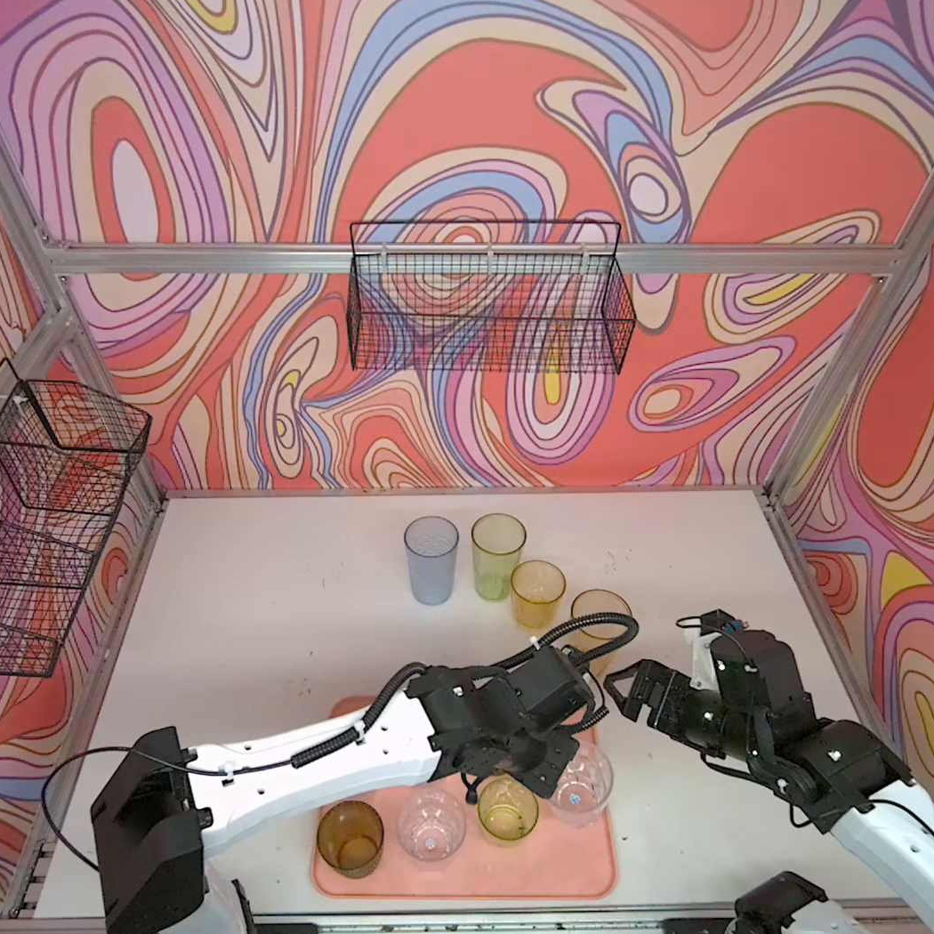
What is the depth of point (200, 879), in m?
0.442
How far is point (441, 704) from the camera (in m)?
0.528
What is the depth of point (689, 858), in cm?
82.7
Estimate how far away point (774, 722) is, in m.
0.565
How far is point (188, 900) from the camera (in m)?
0.454
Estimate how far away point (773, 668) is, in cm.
56.3
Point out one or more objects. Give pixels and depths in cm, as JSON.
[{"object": "tall pale blue cup", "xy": [430, 541], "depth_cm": 104.3}]
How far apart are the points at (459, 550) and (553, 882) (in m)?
0.469
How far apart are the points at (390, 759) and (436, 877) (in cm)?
41.1
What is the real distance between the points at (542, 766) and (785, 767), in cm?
22.2
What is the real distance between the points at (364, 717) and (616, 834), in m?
0.513
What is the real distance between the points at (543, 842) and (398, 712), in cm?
43.6
